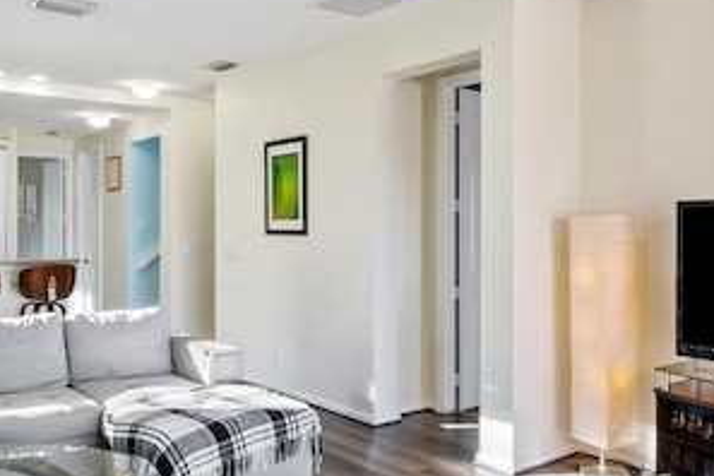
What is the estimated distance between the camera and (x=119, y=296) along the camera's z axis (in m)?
8.55

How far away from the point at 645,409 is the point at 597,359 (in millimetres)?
439

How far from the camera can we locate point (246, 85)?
596 centimetres

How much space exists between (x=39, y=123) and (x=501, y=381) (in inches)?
254

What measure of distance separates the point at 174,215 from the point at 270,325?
7.02 feet

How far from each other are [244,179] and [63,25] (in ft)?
6.11

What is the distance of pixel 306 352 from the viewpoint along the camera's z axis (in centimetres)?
536

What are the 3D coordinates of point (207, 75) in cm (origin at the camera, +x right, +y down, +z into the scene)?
(-132, -142, 628)

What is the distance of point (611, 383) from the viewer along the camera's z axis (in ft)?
12.7

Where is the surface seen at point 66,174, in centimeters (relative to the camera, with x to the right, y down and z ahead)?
(-398, -87, 963)

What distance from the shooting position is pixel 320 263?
520 cm

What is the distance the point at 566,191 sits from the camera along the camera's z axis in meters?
4.25

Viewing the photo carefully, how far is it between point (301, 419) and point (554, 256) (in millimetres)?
1735

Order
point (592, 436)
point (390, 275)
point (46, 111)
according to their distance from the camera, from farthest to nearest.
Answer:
point (46, 111) > point (390, 275) > point (592, 436)

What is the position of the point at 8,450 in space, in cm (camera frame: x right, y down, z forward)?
(-143, 87, 287)

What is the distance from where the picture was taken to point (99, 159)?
9037 mm

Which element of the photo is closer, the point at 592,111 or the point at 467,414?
the point at 592,111

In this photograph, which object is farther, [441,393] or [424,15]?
[441,393]

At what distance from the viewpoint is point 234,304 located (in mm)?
6050

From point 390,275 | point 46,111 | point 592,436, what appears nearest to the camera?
point 592,436

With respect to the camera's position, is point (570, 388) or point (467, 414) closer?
point (570, 388)

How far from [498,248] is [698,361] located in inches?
44.6

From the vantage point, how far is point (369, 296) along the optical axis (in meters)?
4.81
